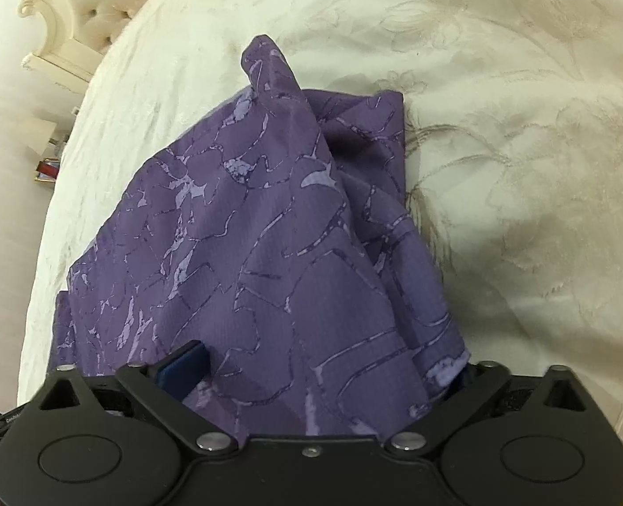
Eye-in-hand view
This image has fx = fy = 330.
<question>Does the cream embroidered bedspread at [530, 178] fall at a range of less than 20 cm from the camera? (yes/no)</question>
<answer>Yes</answer>
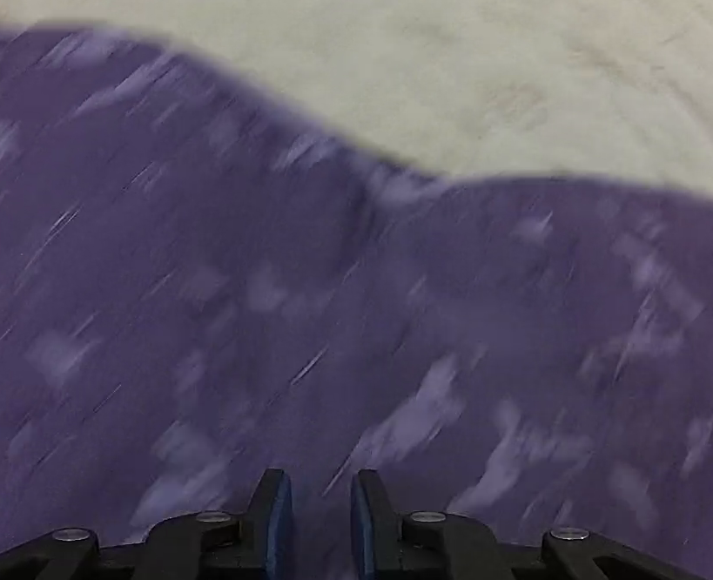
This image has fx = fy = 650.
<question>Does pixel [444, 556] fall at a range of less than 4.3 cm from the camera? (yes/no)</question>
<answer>No</answer>
